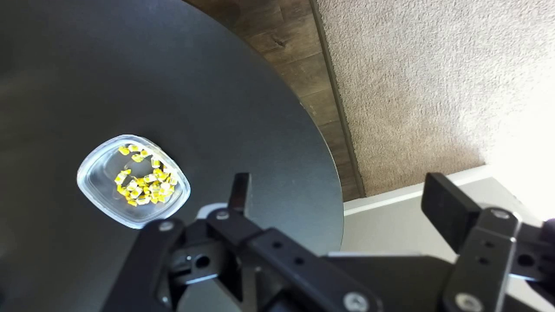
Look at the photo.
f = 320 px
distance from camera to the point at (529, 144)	58.2 in
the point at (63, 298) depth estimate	31.8 in
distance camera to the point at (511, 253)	3.5 in
